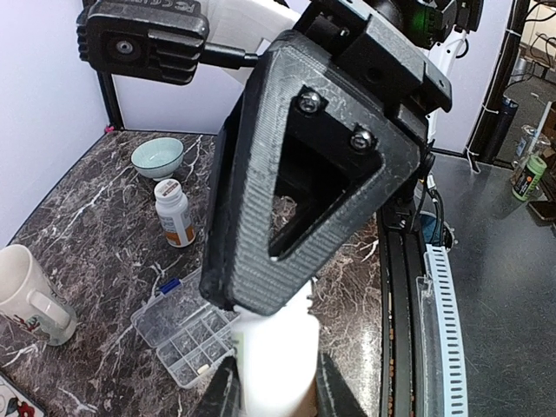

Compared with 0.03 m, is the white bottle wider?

yep

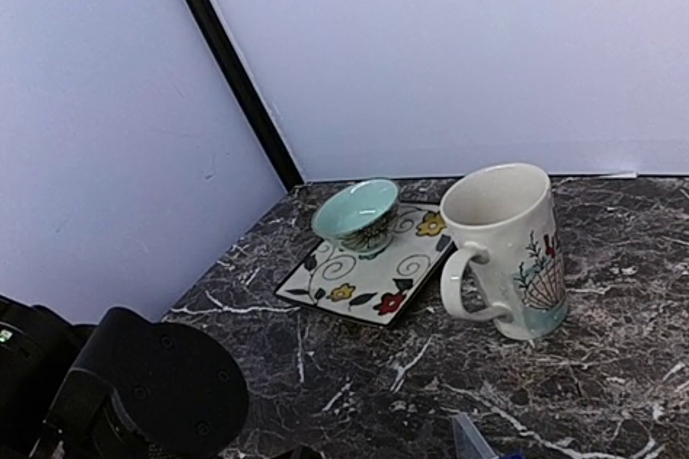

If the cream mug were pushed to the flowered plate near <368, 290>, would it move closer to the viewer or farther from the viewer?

farther

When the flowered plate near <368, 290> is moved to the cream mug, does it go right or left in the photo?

right

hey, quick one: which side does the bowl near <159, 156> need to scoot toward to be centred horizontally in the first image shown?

right

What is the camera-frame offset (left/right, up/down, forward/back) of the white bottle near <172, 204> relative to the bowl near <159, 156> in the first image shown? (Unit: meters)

0.095 m to the right; 0.104 m down; 0.183 m back

